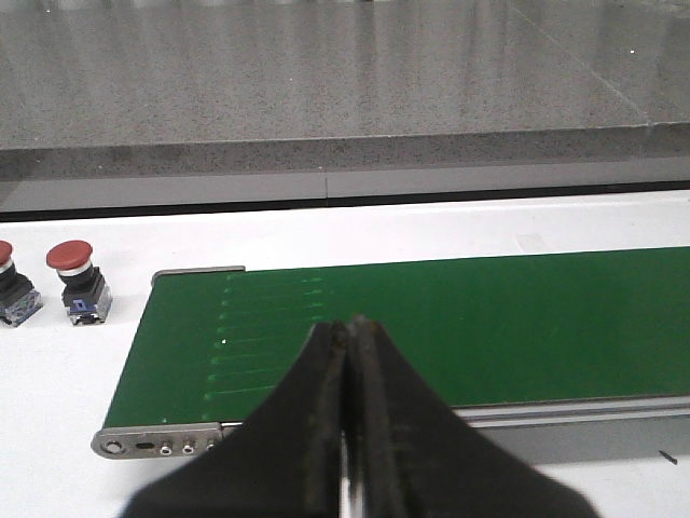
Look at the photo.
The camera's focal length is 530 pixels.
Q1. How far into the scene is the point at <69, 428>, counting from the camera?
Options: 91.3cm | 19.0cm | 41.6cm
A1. 41.6cm

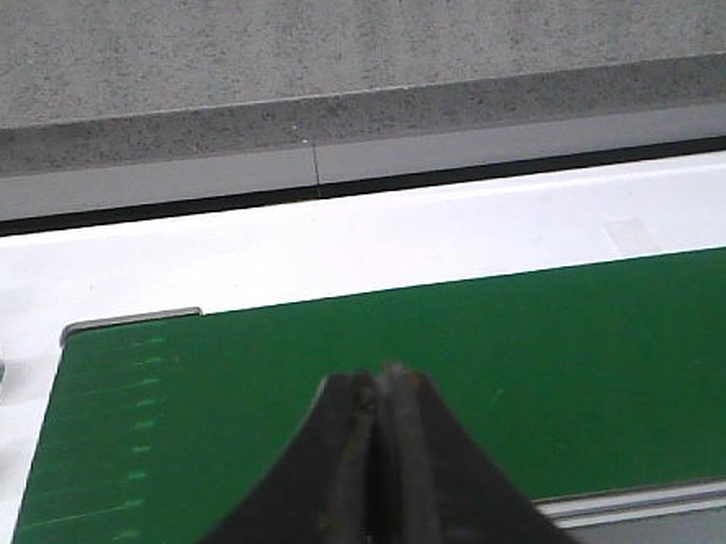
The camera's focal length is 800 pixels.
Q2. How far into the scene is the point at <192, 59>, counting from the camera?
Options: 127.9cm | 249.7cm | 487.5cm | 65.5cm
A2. 65.5cm

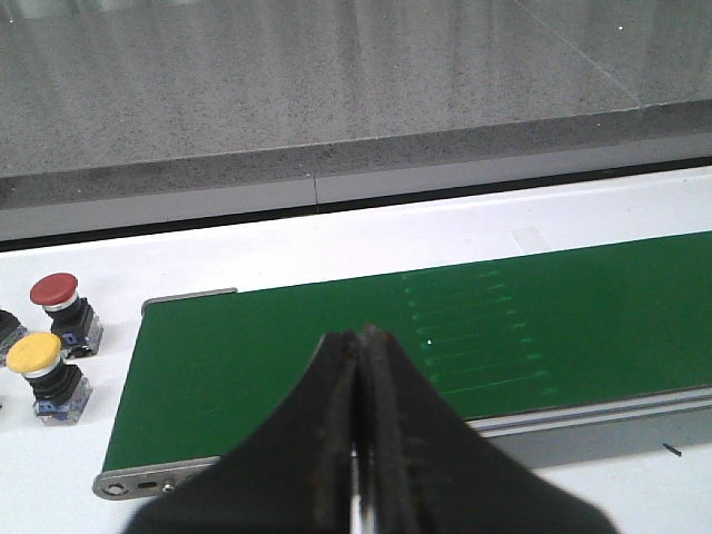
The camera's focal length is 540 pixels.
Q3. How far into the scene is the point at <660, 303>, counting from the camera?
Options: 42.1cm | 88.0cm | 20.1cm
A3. 42.1cm

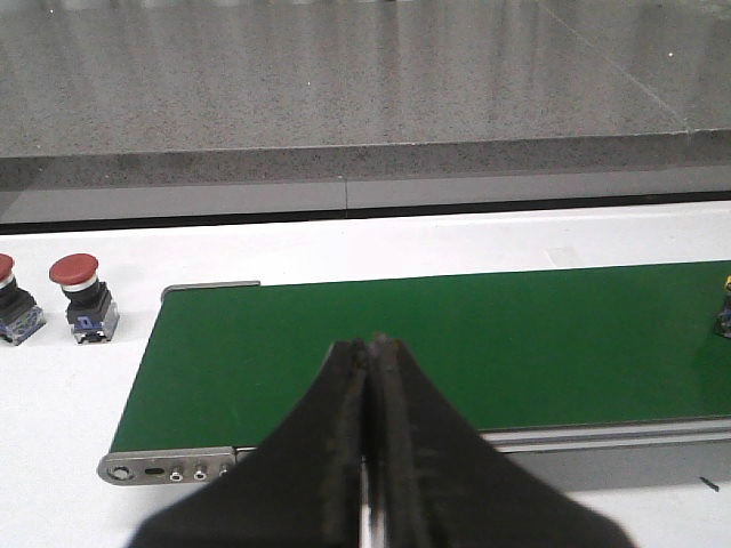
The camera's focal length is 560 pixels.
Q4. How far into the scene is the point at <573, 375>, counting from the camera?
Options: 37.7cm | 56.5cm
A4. 37.7cm

